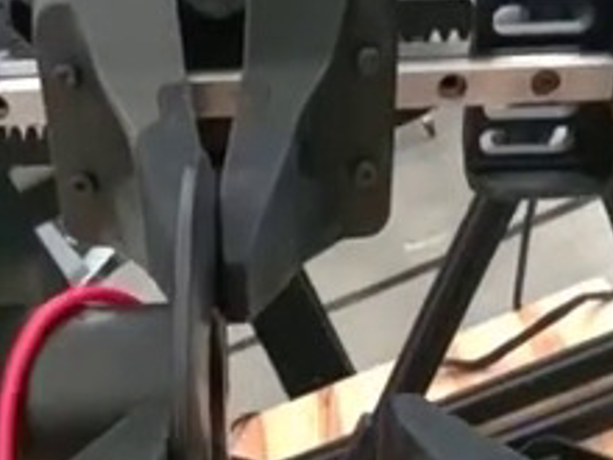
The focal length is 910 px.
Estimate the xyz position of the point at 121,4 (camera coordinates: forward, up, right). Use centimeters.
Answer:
(17.0, 4.3, -3.5)

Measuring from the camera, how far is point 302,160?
0.174 meters

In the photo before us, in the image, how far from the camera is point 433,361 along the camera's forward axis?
561 mm

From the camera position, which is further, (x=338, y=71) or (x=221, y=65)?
(x=221, y=65)

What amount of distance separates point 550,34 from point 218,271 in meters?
0.112

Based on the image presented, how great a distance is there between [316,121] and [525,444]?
17.43 inches

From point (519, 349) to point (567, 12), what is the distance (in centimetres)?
51.2

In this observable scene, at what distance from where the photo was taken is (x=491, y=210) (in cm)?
52.8

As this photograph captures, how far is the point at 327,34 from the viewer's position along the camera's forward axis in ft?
0.558

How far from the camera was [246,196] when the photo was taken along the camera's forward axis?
0.459 feet

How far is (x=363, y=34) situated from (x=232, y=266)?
6.7 centimetres

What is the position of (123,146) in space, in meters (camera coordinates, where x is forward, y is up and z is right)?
(0.164, 0.015, -0.034)

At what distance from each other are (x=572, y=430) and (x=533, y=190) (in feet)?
1.318

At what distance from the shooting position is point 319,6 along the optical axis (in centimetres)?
17.2

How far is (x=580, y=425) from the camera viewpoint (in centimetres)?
57.5

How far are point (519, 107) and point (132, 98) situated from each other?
0.309 ft

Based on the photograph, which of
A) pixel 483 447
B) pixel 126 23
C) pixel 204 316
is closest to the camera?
pixel 483 447

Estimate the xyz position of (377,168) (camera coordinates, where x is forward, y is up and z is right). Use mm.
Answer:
(190, 12, 14)

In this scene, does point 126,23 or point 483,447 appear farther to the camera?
point 126,23

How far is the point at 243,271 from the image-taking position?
13.0cm

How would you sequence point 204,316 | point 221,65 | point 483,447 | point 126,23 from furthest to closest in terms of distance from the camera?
point 221,65 > point 126,23 > point 204,316 > point 483,447

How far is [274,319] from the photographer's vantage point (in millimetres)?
1037
